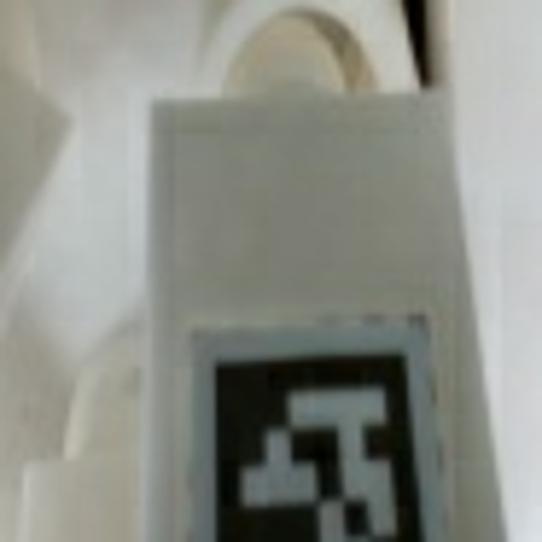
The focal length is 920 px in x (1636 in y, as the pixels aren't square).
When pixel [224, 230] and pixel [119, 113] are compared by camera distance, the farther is pixel [119, 113].
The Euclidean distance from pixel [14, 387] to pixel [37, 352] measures 6 millimeters.
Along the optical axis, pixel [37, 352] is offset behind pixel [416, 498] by 94 millimeters.
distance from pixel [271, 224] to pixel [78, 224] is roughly 84 millimeters
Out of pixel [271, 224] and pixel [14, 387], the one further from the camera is pixel [14, 387].
